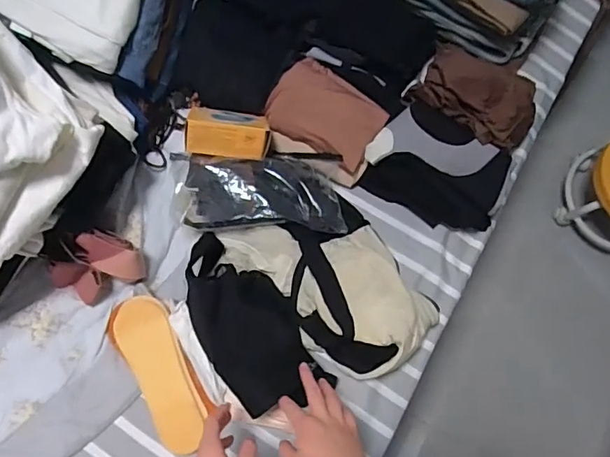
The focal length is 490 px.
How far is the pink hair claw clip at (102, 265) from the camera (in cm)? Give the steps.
Edges: (55, 285), (133, 245)
Real size ≈ 11.5 cm
Apparent size = √((133 - 55)² + (285 - 245)²) = 88 px
Distance from the camera = focal length · real size / apparent size = 490 · 11.5 / 88 = 64.0 cm
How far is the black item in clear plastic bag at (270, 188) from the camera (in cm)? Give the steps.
Edges: (170, 155), (347, 230)
Real size ≈ 27.4 cm
Apparent size = √((347 - 170)² + (230 - 155)²) = 192 px
Distance from the camera = focal length · real size / apparent size = 490 · 27.4 / 192 = 69.9 cm
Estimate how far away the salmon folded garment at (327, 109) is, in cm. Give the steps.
Edges: (276, 84), (372, 140)
Real size ≈ 16.6 cm
Apparent size = √((372 - 276)² + (140 - 84)²) = 111 px
Distance from the camera = focal length · real size / apparent size = 490 · 16.6 / 111 = 73.3 cm
